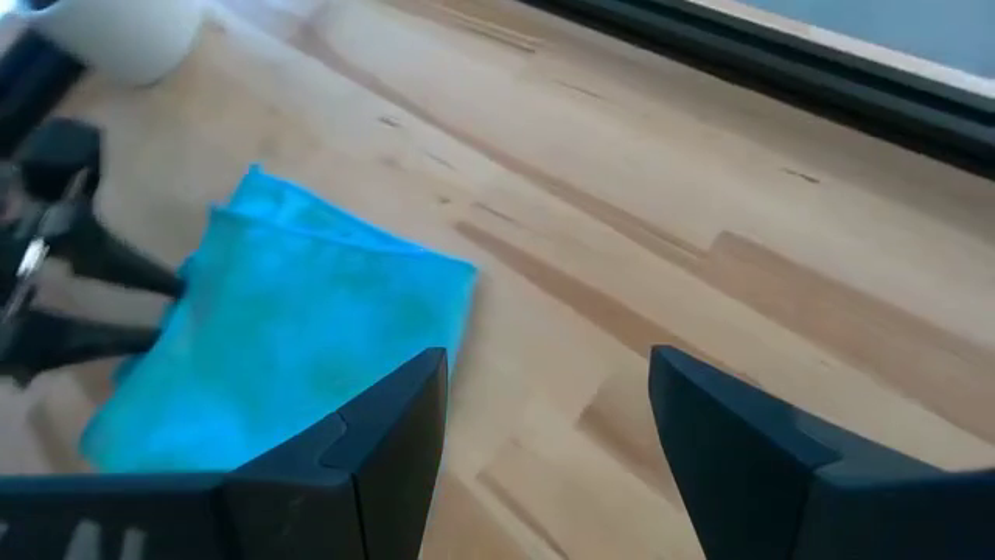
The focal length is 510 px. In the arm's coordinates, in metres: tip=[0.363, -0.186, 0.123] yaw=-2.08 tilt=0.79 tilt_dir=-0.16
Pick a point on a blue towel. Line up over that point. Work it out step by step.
Blue towel: at (296, 336)
Where the gripper would land: (621, 423)
Gap right in the picture ≈ -0.176 m
Gap up in the picture ≈ 0.051 m
Picture right, in the arm's axes = (cos(yaw), sin(yaw)) = (cos(-2.08), sin(-2.08)) = (-0.487, -0.873)
Picture up, in the arm's axes = (-sin(yaw), cos(yaw)) = (0.873, -0.487)
Move = gap right * picture right + gap up * picture up = -0.176 * (-0.487, -0.873) + 0.051 * (0.873, -0.487) = (0.130, 0.129) m
New position = tip + move = (0.363, -0.186) + (0.130, 0.129) = (0.493, -0.057) m
Length of the move = sqrt(0.130^2 + 0.129^2) = 0.183 m
Lined up already (within 0.02 m)? 0.183 >= 0.02, so no
